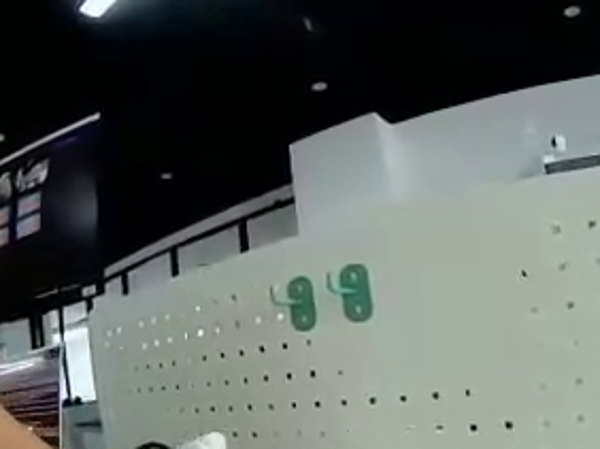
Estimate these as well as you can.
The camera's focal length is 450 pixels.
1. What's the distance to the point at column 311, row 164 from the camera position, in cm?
It's 327.5 cm away.
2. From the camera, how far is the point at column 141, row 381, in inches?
About 19.2 in from the camera.
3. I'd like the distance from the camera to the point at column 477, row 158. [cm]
I'd say 277.7 cm.
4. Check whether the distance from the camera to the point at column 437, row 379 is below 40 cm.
Yes.
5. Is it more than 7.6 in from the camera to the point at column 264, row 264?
Yes.
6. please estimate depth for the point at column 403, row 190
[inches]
117.1 in or so.
